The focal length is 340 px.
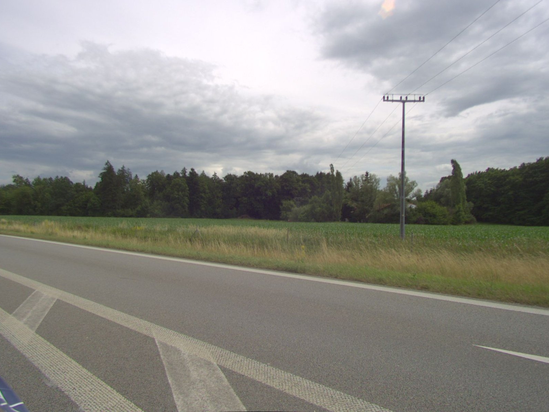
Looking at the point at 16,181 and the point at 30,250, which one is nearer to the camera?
the point at 30,250

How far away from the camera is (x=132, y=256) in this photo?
1134 centimetres

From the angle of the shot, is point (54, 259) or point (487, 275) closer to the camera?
point (487, 275)

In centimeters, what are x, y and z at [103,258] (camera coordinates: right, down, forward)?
(-558, 165, 1091)

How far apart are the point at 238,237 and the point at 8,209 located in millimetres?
13554

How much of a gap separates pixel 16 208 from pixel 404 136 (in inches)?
1095

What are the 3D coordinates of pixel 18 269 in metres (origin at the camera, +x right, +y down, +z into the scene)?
(-6.64, 1.60, 8.61)

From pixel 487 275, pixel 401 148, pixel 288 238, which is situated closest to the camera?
pixel 487 275

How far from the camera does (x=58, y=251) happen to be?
12.7 metres

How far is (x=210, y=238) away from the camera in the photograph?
62.7ft

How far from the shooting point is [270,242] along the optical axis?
61.5 ft

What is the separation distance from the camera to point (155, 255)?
11.4 m

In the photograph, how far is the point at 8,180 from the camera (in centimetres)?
1922

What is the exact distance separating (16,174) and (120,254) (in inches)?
506

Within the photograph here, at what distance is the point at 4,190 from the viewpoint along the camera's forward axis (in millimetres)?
19040

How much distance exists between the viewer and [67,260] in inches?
408

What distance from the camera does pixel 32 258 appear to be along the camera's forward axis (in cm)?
1076

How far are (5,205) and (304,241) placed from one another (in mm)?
17491

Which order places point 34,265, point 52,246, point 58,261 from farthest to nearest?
point 52,246 → point 58,261 → point 34,265

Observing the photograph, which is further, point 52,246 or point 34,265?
point 52,246

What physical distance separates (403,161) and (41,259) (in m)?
25.7

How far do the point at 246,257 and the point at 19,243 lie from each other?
1219cm

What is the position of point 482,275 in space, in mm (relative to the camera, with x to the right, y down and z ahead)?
(4900, 1580, 8288)
